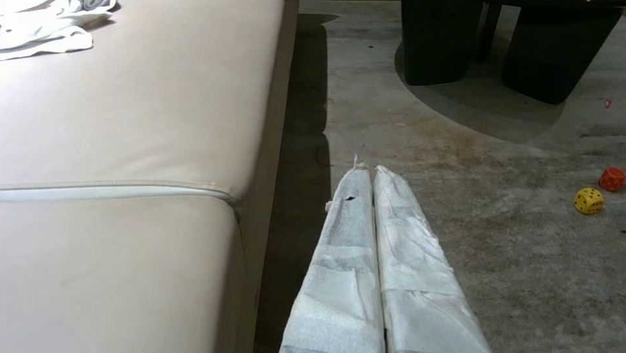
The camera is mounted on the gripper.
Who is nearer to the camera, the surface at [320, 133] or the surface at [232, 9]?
Between the surface at [320, 133] and the surface at [232, 9], the one more in the foreground is the surface at [232, 9].

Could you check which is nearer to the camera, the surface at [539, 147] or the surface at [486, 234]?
Of the surface at [539, 147] and the surface at [486, 234], the shallower in depth is the surface at [486, 234].

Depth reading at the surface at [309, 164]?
The surface at [309, 164] sits 1.230m from the camera.

